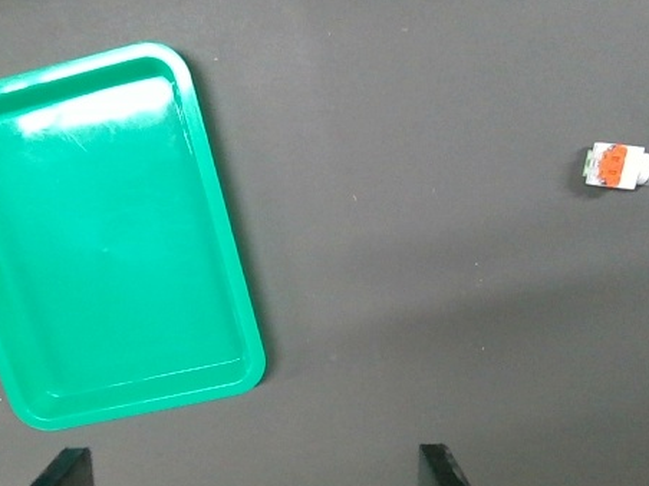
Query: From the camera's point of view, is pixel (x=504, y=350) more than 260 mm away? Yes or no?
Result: yes
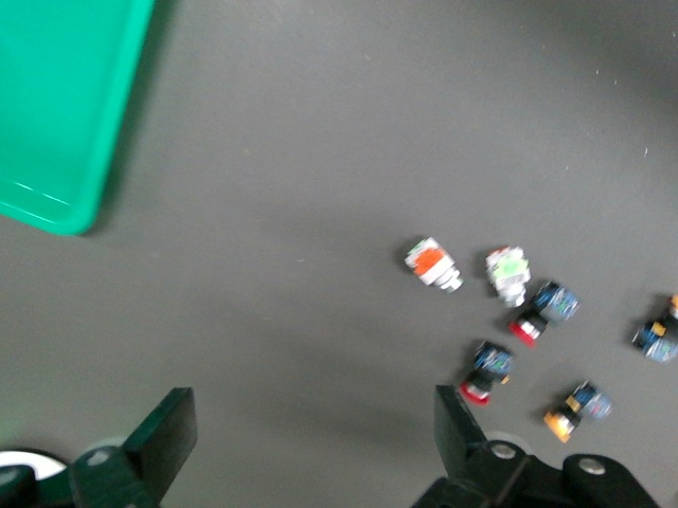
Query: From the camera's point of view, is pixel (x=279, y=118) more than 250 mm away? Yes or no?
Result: yes
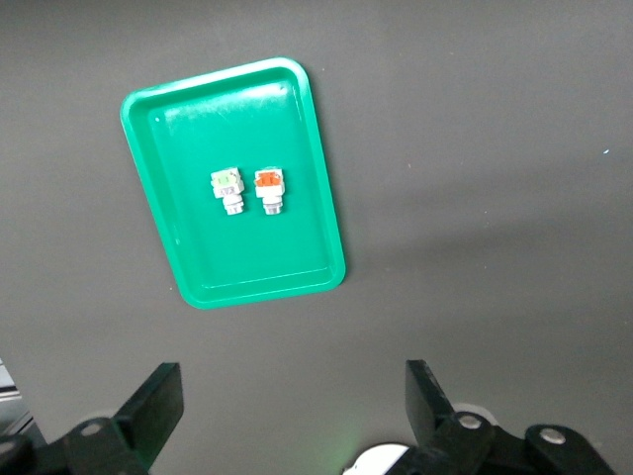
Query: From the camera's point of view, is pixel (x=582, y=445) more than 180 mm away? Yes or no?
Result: no
